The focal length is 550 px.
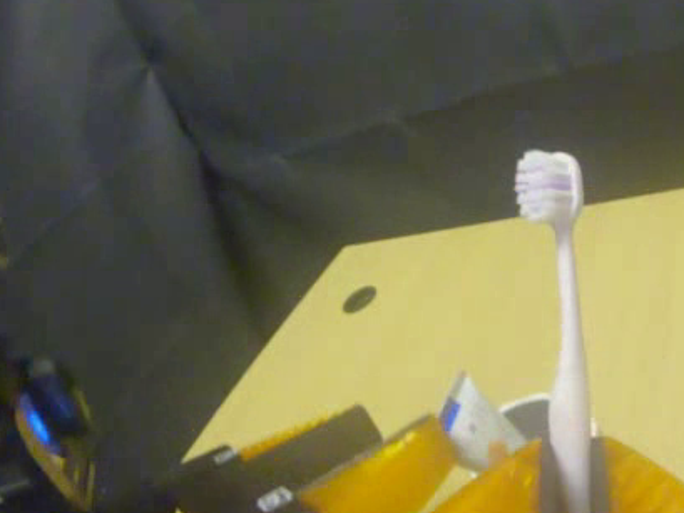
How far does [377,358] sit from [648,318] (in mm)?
305

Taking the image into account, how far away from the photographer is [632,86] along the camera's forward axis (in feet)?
1.632

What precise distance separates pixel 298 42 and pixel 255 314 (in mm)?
639

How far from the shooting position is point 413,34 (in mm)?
632

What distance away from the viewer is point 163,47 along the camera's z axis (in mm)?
971

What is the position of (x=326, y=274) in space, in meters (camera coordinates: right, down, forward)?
(-0.026, 0.034, 0.899)

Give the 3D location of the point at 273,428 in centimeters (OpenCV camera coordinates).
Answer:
(-9.5, 22.1, 60.3)

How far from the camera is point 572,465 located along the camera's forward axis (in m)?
0.124

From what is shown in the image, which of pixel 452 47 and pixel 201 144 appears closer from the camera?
pixel 452 47

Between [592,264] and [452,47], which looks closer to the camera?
[592,264]

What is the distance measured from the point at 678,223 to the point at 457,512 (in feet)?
1.724

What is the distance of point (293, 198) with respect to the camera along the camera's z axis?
40.24 inches

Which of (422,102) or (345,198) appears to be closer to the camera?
(422,102)

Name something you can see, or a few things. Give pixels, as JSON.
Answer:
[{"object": "pale pink plastic toothbrush", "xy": [564, 340]}]

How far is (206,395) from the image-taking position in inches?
41.82

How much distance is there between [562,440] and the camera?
13.1 cm

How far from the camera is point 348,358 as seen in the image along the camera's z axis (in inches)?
25.26

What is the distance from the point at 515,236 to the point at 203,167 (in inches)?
27.19
